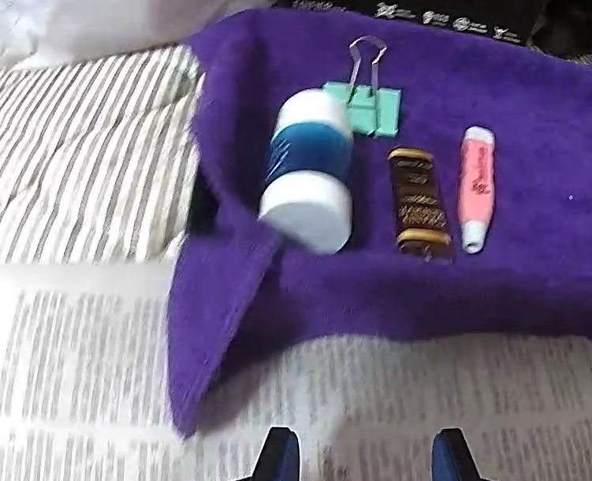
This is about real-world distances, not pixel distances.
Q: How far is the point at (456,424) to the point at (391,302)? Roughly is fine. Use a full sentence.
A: The distance of the point at (456,424) from the point at (391,302) is about 5 cm.
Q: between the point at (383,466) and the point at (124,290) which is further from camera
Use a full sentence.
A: From the camera's viewpoint, the farther of the point at (383,466) and the point at (124,290) is the point at (124,290).
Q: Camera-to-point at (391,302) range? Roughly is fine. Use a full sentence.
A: From the viewpoint of this photo, the point at (391,302) is 17 cm away.
